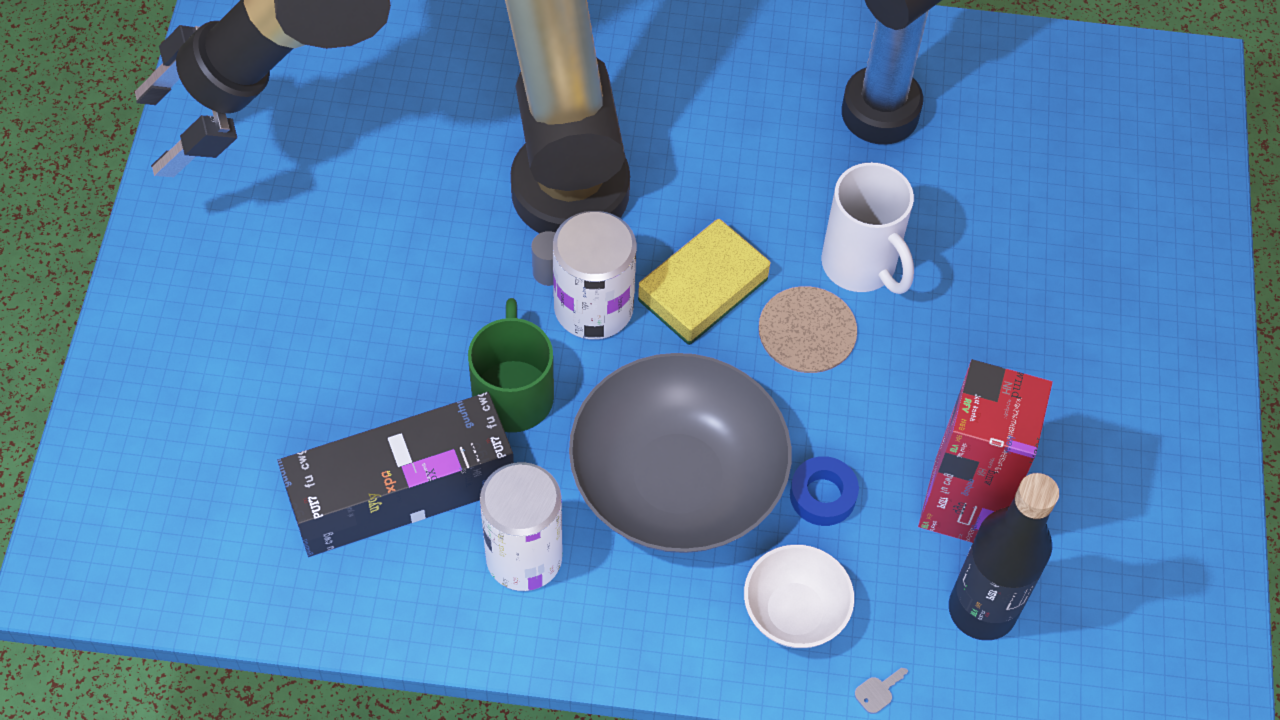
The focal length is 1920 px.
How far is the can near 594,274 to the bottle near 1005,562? My estimate is 0.44m.
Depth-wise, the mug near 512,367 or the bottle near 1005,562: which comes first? The bottle is the nearer one.
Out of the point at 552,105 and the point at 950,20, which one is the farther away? I think the point at 950,20.
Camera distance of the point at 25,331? The point at 25,331 sits about 2.77m away.
